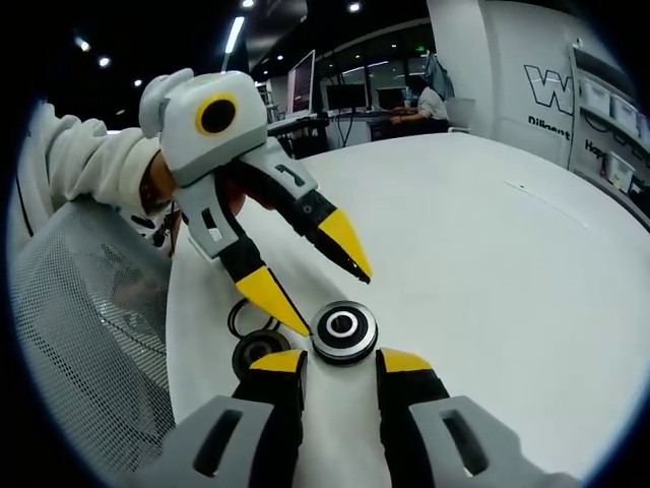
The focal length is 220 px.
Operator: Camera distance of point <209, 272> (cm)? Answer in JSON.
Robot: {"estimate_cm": 21.7}
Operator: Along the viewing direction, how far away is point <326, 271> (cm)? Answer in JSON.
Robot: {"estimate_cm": 19.3}
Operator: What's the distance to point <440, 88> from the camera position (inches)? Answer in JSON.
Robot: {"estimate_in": 63.6}
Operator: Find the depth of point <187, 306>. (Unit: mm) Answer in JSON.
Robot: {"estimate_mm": 177}
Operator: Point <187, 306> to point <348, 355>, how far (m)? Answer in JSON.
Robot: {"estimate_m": 0.170}
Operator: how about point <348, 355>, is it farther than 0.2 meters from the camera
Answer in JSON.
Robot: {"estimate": false}
